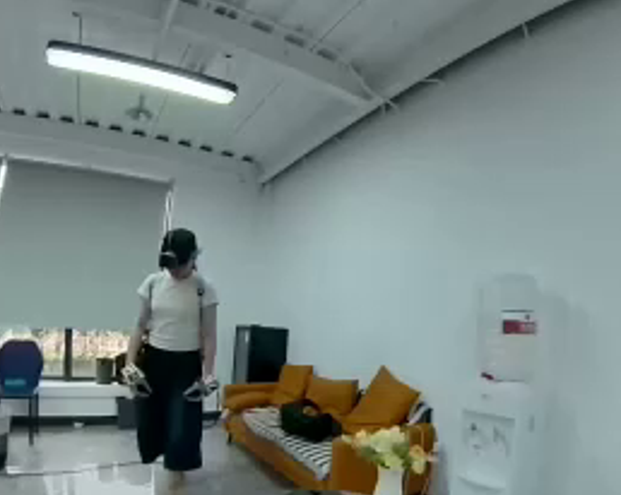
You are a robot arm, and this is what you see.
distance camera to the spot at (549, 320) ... 1.43 m
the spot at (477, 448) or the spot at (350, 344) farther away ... the spot at (350, 344)
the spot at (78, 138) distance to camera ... 3.22 m
